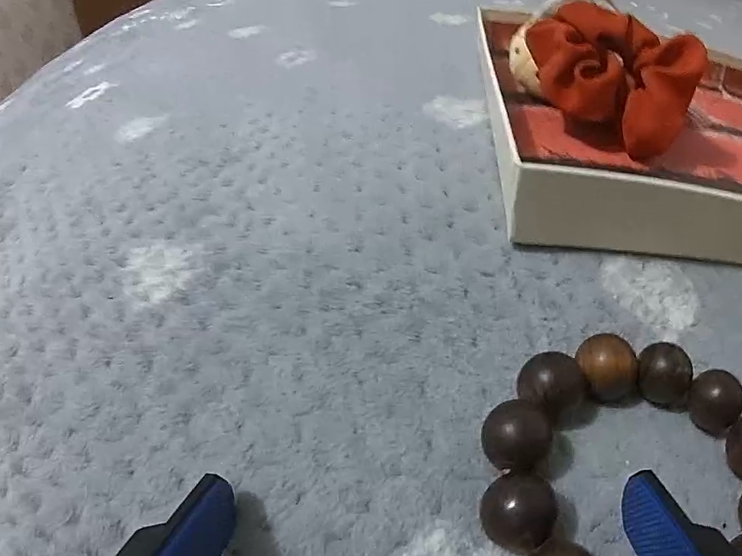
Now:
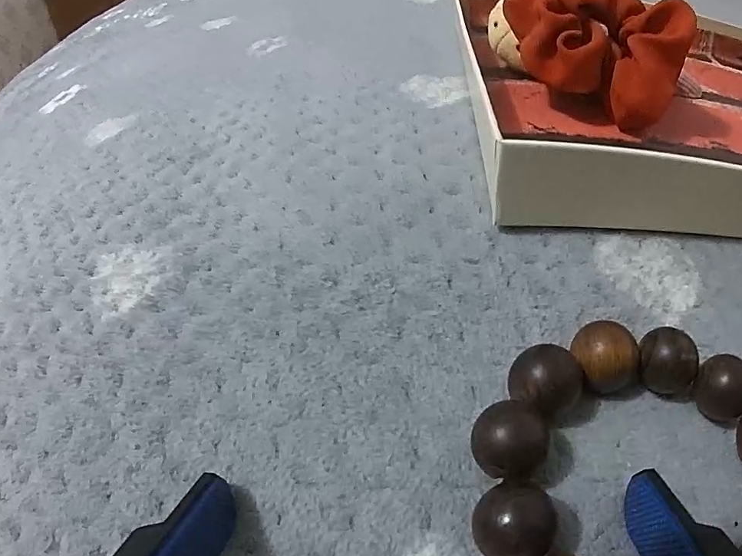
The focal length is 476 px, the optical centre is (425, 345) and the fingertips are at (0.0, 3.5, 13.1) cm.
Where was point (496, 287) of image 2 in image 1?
[508, 298]
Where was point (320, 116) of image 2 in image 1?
[347, 130]
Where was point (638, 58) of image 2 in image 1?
[651, 90]
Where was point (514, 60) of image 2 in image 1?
[533, 86]
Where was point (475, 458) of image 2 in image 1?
[484, 451]
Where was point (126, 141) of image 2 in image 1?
[156, 140]
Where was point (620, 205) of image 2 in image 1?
[627, 228]
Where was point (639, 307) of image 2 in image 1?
[640, 324]
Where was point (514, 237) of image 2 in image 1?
[527, 254]
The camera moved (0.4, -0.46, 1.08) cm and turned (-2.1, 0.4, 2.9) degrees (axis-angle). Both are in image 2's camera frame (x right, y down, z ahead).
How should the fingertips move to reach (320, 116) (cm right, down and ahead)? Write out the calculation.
In image 1: (347, 130)
Lens distortion: too large to triangulate
Depth ≈ 20.8 cm
Right of the camera ≈ -5.1 cm
Down from the camera ≈ -11.1 cm
Offset = (right, down, depth) − fingertips = (-5.1, -11.1, 20.8) − (0.0, 3.5, 13.1) = (-5.1, -14.6, 7.7) cm
Between the fingers? no
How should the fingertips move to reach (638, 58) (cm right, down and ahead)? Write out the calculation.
In image 1: (651, 90)
Lens distortion: too large to triangulate
Depth ≈ 16.8 cm
Right of the camera ≈ 9.5 cm
Down from the camera ≈ -12.8 cm
Offset = (right, down, depth) − fingertips = (9.5, -12.8, 16.8) − (0.0, 3.5, 13.1) = (9.5, -16.3, 3.7) cm
Between the fingers? no
